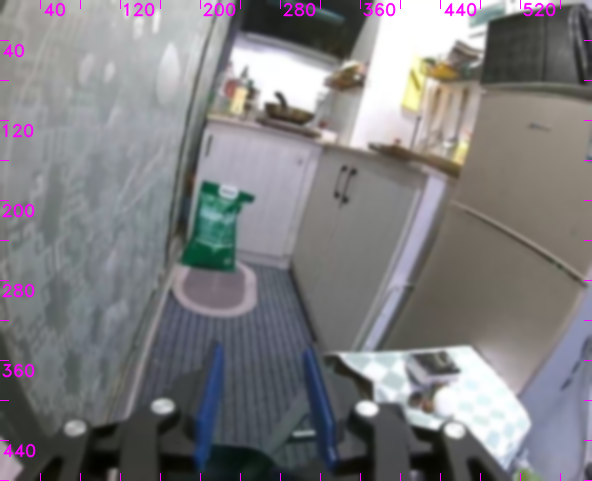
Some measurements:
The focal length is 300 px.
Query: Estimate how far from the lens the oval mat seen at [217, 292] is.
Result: 127.0 cm
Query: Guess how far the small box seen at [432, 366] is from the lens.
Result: 36.4 cm
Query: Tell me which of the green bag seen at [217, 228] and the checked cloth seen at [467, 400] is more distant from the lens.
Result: the green bag
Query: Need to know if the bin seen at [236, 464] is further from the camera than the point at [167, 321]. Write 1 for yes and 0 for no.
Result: 0
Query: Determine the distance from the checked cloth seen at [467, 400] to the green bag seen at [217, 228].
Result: 127.8 cm
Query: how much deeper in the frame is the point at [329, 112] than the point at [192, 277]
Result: 55.6 cm
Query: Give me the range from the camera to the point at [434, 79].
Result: 137.5 cm
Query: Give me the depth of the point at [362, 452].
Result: 6.4 cm
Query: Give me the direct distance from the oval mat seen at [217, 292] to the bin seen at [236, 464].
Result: 94.6 cm
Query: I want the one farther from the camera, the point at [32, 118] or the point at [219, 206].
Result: the point at [219, 206]
